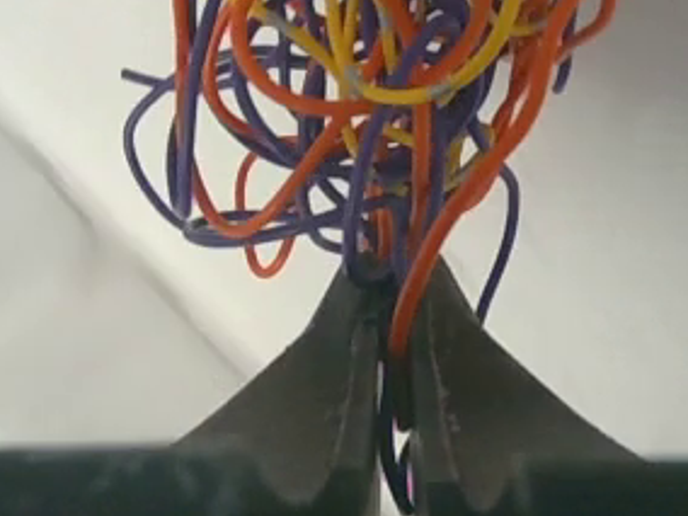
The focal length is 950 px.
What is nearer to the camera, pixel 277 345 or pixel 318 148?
pixel 318 148

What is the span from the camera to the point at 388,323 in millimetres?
117

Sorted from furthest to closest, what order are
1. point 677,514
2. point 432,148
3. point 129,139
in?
point 129,139
point 432,148
point 677,514

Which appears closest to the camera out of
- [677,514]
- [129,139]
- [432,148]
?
[677,514]

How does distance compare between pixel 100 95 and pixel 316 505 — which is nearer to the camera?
pixel 316 505

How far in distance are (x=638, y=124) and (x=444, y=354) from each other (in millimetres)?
124

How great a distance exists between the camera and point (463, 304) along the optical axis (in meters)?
0.118

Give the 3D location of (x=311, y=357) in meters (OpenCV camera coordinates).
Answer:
(-0.003, 0.010, 0.101)

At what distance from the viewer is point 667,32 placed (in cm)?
18.8

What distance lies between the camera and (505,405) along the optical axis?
86 mm

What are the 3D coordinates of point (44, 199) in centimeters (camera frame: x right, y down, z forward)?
(-11.5, -2.3, 36.5)

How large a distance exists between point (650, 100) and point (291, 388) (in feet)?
0.448

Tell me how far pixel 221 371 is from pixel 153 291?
0.040m

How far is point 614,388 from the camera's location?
24.6 centimetres

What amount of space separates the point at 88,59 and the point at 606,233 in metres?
0.208

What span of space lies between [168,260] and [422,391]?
27.1 cm

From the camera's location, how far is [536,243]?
0.240 metres

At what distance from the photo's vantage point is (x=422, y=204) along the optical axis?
12.3 centimetres

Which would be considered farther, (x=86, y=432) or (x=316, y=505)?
(x=86, y=432)

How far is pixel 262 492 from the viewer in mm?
39

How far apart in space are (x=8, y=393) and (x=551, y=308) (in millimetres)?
189

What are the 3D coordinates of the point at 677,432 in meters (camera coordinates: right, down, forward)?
(0.085, 0.044, 0.238)

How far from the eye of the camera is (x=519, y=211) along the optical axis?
23.3 cm
